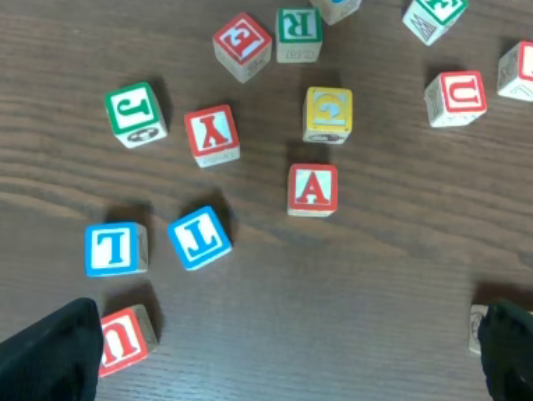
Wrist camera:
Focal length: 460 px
Q: lateral offset of the yellow block at (329, 101) from the end effector's fingertips. Tell me briefly. Answer: Just about 2.8cm to the right.
how far do the fingers have to go forward to get to the yellow block at (329, 101)
Tell me briefly. Answer: 21.9cm or so.
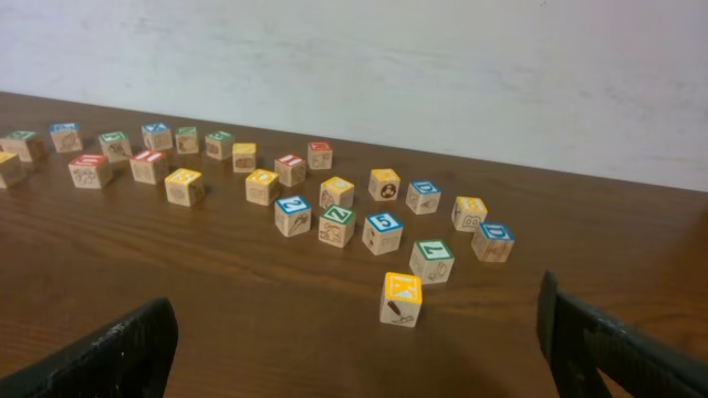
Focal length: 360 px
Q: lateral offset of the yellow block at (404, 291) from the end effector's fingertips. Tell me briefly. Answer: Just about 4.2cm to the right.
how far do the fingers have to go forward to get to the yellow block at (404, 291)
Tell me briefly. Answer: 16.0cm or so.
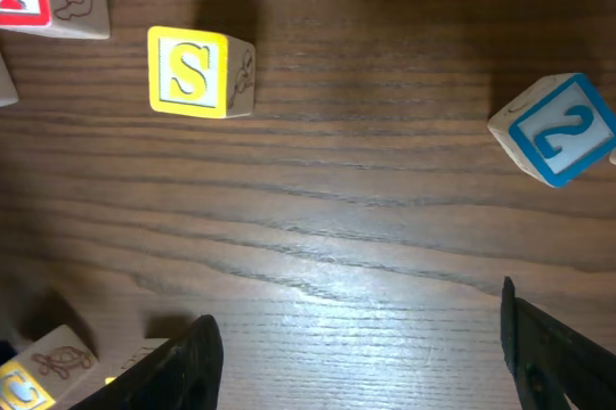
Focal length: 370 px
Q: lateral offset of the yellow block at (18, 393) from the end effector's fingertips. Tell me briefly. Answer: Just about 16.9cm to the left.
how far do the fingers have to go forward to get to the yellow block at (18, 393)
Tell me briefly. Answer: 5.7cm or so.
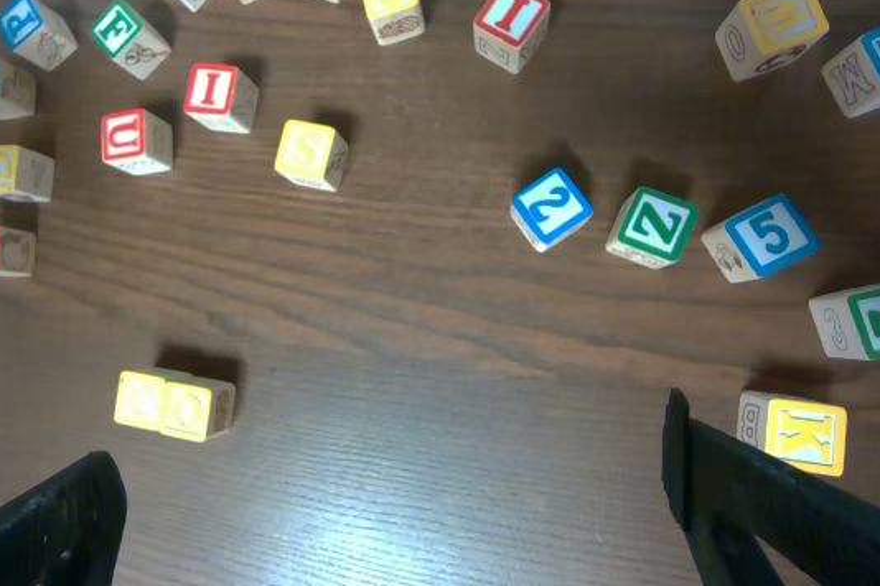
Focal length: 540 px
Q: lateral offset of the yellow block at (805, 423) from the end effector's fingertips. Tell me briefly. Answer: Just about 18.9cm to the right.
how far do the fingers have to go forward to get to the yellow block at (805, 423)
Tell me briefly. Answer: 11.8cm or so.
